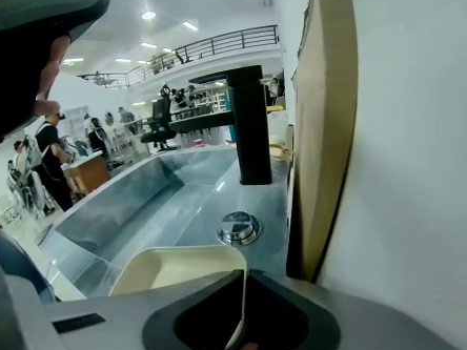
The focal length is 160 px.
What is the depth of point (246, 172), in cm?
25.7
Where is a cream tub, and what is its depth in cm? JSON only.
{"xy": [173, 271], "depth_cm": 15.6}
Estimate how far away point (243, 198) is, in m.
0.24
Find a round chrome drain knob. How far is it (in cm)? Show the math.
Position in the image: (239, 228)
Edges: (221, 222), (258, 235)
Size in pixels = sqrt((258 - 221)^2 + (235 - 222)^2) = 39 px
Physical size ≈ 4.5 cm
Depth = focal length * physical size / size in pixels = 160 * 4.5 / 39 = 18.5 cm
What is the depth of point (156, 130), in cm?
222.3
